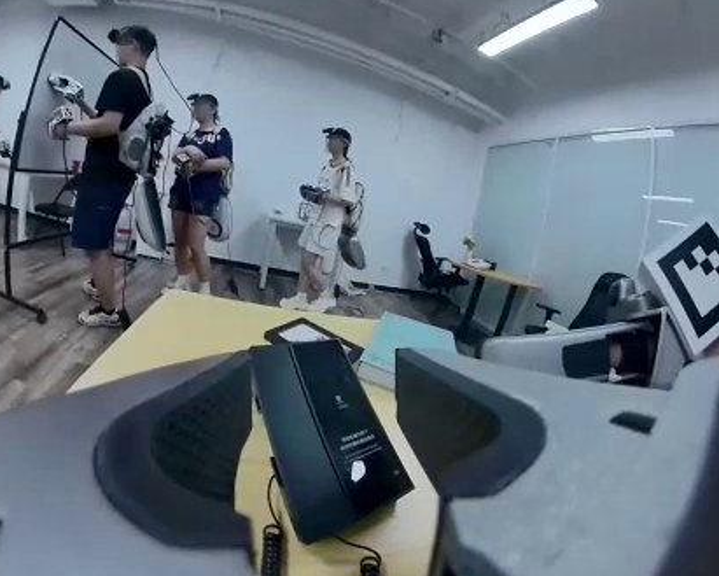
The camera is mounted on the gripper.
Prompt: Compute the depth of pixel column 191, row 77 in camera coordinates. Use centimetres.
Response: 195.1 centimetres.

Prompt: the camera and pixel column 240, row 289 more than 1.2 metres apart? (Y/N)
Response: Y.

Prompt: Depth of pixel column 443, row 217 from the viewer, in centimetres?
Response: 365.6 centimetres.

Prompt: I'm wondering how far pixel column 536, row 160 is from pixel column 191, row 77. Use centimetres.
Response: 420.7 centimetres.

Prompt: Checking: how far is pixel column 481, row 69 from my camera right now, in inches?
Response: 101.9 inches.

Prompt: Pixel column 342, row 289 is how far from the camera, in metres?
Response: 3.142 metres.

